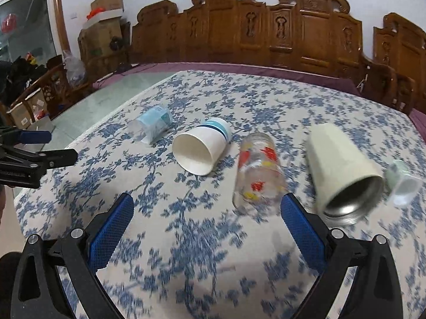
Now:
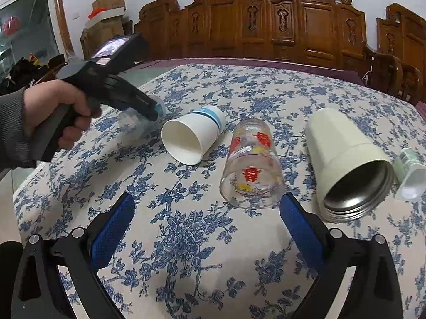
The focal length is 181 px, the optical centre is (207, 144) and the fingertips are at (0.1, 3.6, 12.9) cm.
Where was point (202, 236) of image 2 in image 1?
[215, 242]
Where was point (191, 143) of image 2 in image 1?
[202, 155]
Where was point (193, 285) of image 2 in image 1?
[210, 287]
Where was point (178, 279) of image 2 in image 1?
[195, 281]
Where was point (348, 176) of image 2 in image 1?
[344, 187]
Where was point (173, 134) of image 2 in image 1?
[184, 146]
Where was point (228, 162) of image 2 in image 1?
[239, 175]
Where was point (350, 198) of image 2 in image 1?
[345, 205]
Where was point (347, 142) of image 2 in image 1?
[344, 159]
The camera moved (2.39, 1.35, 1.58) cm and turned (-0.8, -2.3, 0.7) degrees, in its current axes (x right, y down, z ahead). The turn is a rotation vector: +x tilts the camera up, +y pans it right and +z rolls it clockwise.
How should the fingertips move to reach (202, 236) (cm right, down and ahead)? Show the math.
Match in image 1: (215, 242)
Lens distortion: too large to triangulate
Estimated depth ≈ 17.2 cm
Right of the camera ≈ -0.5 cm
Down from the camera ≈ 9.6 cm
From the fingertips = (right, down, depth) - fingertips = (-0.5, 9.6, 17.2) - (0.1, 3.6, 12.9) = (-0.6, 6.0, 4.3) cm
Is that point where the fingertips would close? no
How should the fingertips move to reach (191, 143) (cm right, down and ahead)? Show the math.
Match in image 1: (202, 155)
Lens distortion: small
Without the rotation = (202, 155) rotated by (0.8, 2.3, -0.7) degrees = (209, 152)
Disparity in x = 209 - 191 = 18 px
Pixels from centre = 209 - 207 = 2 px
Depth = (focal length * move right - pixels from centre * move ahead) / disparity = (181 * 2.39 - 2 * 1.58) / 18 = (432.59 - 3.16) / 18 = 429.43 / 18 = 23.9 cm
Right of the camera = (x - centre x) * depth / focal length = (191 - 207) * 23.9 / 181 = -2.1 cm
Down from the camera = (y - centre y) * depth / focal length = (143 - 144) * 23.9 / 181 = -0.1 cm
From the fingertips = (right, down, depth) - fingertips = (-2.1, -0.1, 23.9) - (0.1, 3.6, 12.9) = (-2.2, -3.7, 11.0) cm
Is that point where the fingertips would close? no
